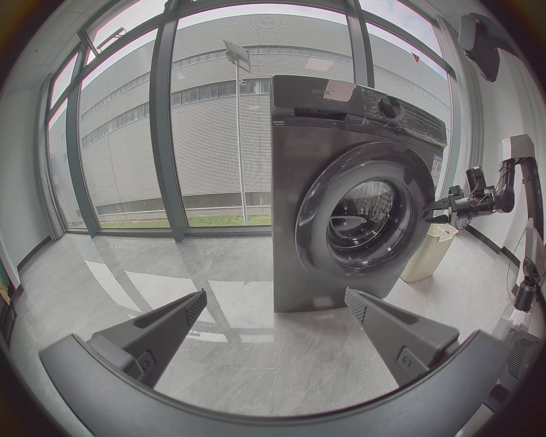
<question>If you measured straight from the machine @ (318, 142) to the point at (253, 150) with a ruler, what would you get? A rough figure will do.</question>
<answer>Looks like 809 mm.</answer>
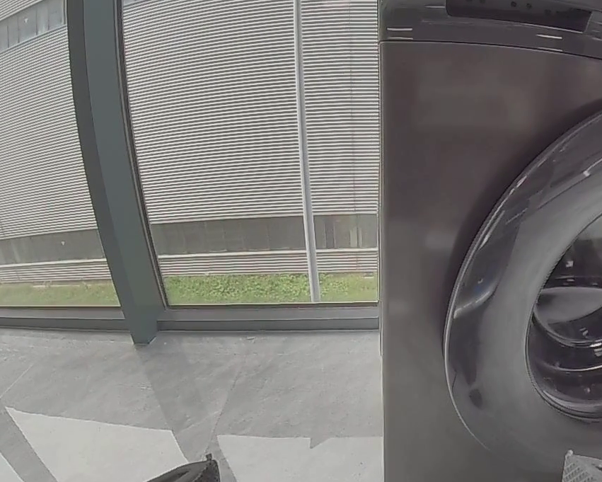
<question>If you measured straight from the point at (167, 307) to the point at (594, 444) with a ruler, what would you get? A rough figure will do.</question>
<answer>Looks like 1315 mm.</answer>
